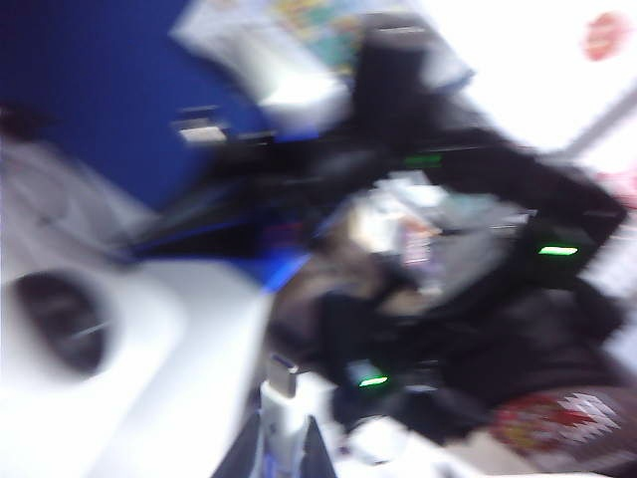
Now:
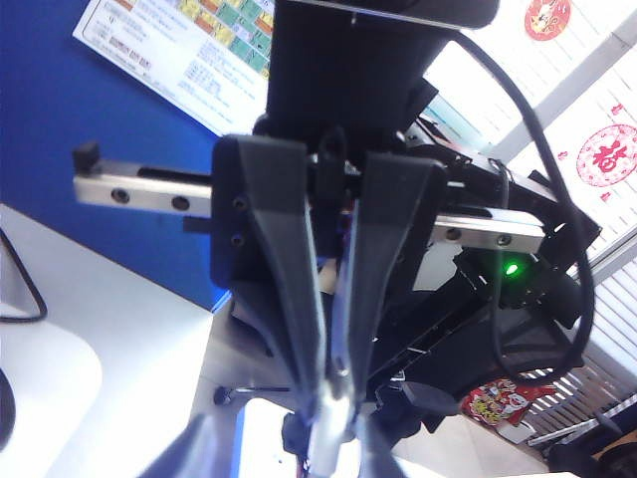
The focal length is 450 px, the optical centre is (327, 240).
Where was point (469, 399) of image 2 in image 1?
[503, 421]
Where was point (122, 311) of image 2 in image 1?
[193, 281]
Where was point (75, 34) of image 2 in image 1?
[169, 33]
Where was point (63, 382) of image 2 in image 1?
[151, 324]
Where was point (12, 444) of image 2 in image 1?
[112, 366]
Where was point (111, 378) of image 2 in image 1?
[185, 334]
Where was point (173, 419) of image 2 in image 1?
[236, 375]
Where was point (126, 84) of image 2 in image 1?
[212, 78]
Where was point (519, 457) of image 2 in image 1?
out of view
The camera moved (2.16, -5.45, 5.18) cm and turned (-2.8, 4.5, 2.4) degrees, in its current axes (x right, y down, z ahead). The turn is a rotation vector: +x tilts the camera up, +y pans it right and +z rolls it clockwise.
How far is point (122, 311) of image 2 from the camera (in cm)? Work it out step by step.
In image 1: (193, 281)
Lens distortion: small
With the camera's turn undone = (193, 281) rotated by (2.8, -4.5, -2.4) degrees = (156, 266)
Disparity in y = 266 - 311 = -45 px
Pixels from centre = 266 - 240 = 26 px
Depth = (focal length * move down - pixels from centre * move ahead) / disparity = (450 * (-5.45) - 26 * 5.18) / (-45) = (-2452.5 - 134.68) / (-45) = -2587.18 / (-45) = 57.5 cm
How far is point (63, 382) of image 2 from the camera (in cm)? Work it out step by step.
In image 1: (151, 324)
Lens distortion: small
With the camera's turn undone = (151, 324) rotated by (2.8, -4.5, -2.4) degrees = (114, 312)
Disparity in y = 312 - 382 = -70 px
Pixels from centre = 312 - 240 = 72 px
Depth = (focal length * move down - pixels from centre * move ahead) / disparity = (450 * (-5.45) - 72 * 5.18) / (-70) = (-2452.5 - 372.96) / (-70) = -2825.46 / (-70) = 40.4 cm
